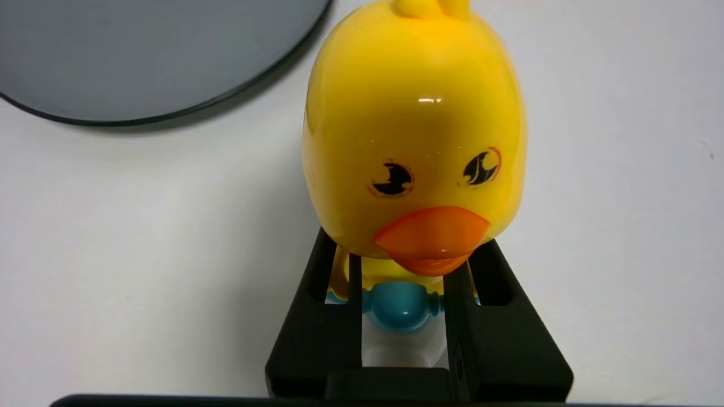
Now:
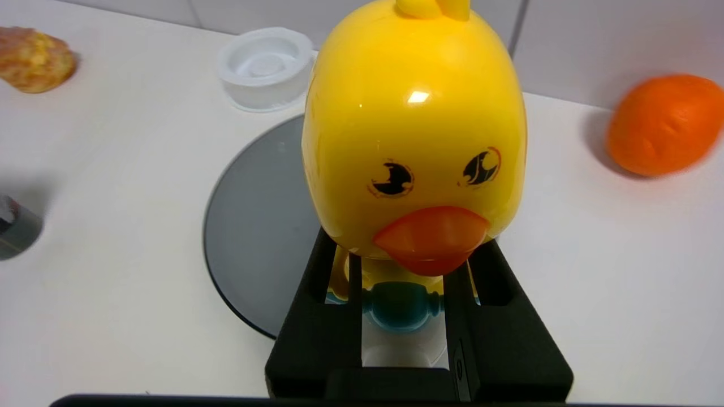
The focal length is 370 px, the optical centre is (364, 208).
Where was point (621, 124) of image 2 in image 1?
out of view
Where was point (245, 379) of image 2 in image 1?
[70, 188]
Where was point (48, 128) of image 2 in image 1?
out of view
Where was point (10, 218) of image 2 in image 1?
out of view
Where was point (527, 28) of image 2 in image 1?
out of view
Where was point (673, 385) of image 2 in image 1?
[540, 83]
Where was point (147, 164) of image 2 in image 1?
out of view
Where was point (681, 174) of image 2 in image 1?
out of view
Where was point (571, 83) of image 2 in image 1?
out of view
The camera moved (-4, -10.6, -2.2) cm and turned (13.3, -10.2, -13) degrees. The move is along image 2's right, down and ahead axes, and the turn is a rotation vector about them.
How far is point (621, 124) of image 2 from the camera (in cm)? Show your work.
Match in image 1: out of view, so can't triangulate
Estimated depth ≈ 29.8 cm
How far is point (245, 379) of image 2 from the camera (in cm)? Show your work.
Match in image 1: (70, 188)
Lens distortion: small
With the camera's turn undone = (70, 188) rotated by (-13.3, 10.2, 13) degrees = (167, 220)
Shift in y = 220 − 379 = -159 px
Pixels from centre = 220 − 208 = 12 px
Depth = (focal length × move down − pixels from centre × move ahead) / shift = (370 × (-10.6) − 12 × (-2.2)) / (-159) = (-3922 − (-26.4)) / (-159) = -3895.6 / (-159) = 24.5 cm
